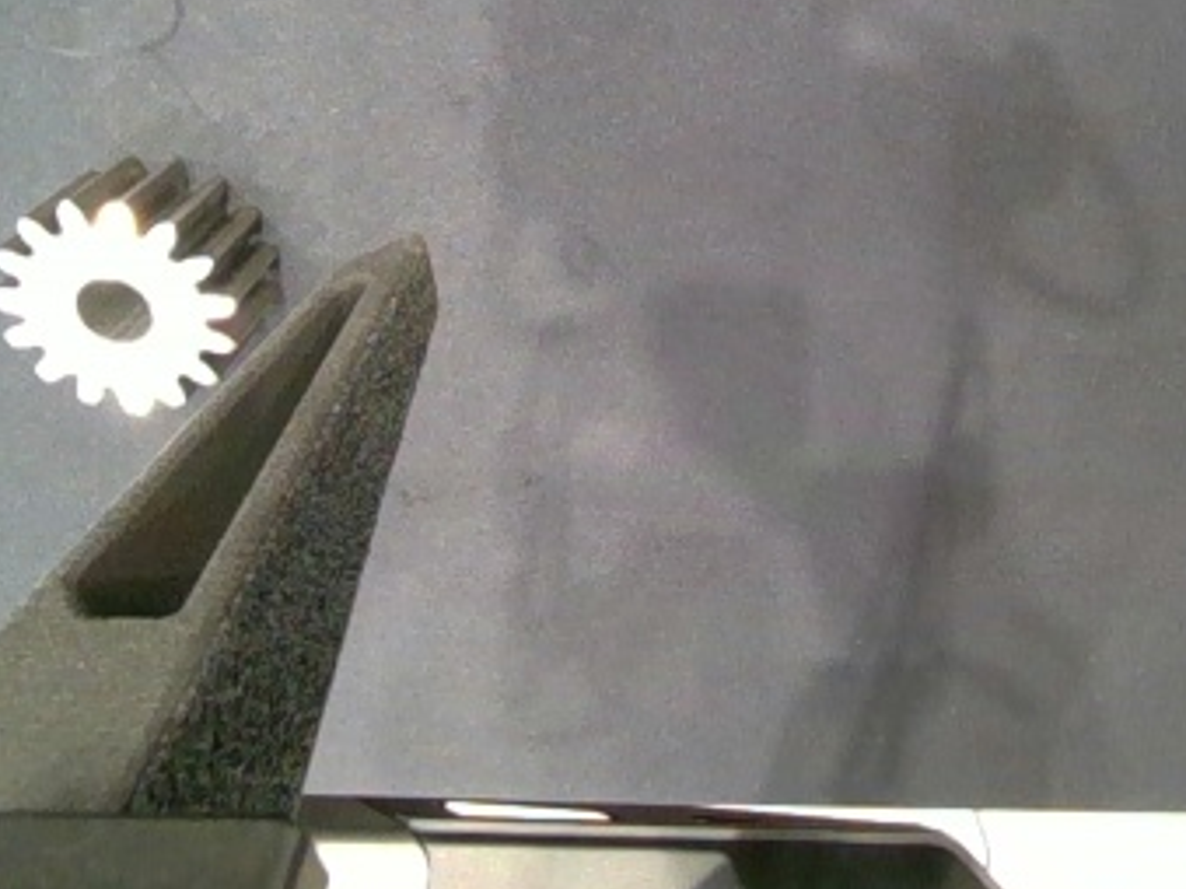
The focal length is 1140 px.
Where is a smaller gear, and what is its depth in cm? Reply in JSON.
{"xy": [138, 264], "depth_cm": 23.5}
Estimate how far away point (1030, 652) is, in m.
0.337
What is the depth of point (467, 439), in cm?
29.4
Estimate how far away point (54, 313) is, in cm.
23.9
